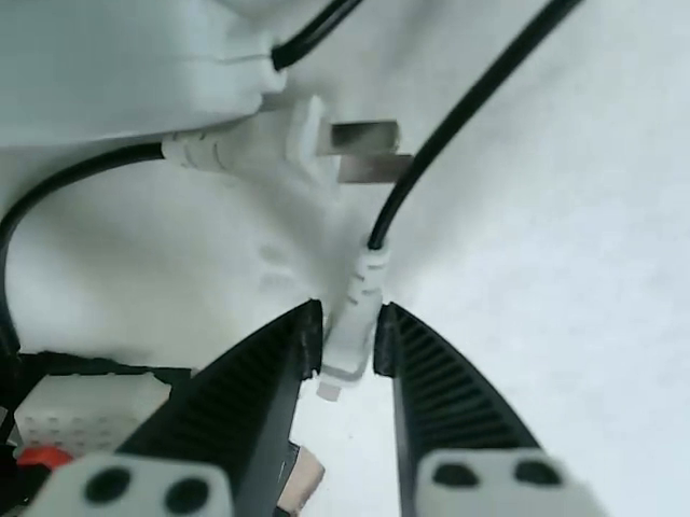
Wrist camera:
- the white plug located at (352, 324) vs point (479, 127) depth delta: 2.4 centimetres
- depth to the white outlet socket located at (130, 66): 7.3 centimetres
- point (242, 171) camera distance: 9.7 centimetres
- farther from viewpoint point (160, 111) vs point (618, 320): point (618, 320)
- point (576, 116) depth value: 9.4 centimetres
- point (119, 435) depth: 16.9 centimetres
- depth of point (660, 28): 8.3 centimetres
